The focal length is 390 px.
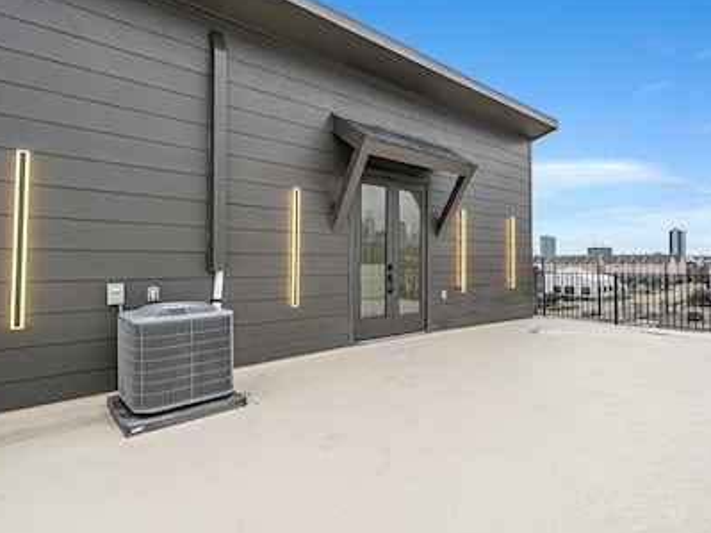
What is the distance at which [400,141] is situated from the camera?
4.59 metres

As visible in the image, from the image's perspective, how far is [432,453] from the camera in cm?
208

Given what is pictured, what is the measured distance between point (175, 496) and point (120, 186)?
244cm

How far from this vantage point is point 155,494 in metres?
1.78

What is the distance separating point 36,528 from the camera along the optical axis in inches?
61.6

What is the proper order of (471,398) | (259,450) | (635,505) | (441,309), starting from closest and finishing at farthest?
1. (635,505)
2. (259,450)
3. (471,398)
4. (441,309)

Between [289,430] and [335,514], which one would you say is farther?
[289,430]

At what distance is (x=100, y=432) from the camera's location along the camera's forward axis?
251cm

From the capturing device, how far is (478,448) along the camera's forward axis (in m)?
2.13

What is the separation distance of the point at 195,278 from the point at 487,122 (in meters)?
5.33

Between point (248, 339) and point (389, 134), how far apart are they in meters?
2.89

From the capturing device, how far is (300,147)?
14.1 ft

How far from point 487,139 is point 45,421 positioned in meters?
6.58

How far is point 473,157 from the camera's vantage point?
6347 millimetres

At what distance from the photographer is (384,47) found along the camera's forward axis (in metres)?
4.36

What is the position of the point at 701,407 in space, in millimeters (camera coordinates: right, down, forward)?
(2467, 991, 2677)

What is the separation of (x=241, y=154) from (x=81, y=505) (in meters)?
3.02

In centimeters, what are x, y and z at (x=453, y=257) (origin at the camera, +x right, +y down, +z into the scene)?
(155, -16, 599)

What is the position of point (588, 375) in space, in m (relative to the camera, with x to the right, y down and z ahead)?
(2.16, 0.99, 3.51)

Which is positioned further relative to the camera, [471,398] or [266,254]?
[266,254]

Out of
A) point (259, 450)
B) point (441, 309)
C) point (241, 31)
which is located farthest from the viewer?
point (441, 309)

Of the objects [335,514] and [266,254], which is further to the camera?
[266,254]

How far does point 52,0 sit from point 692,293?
11.3m
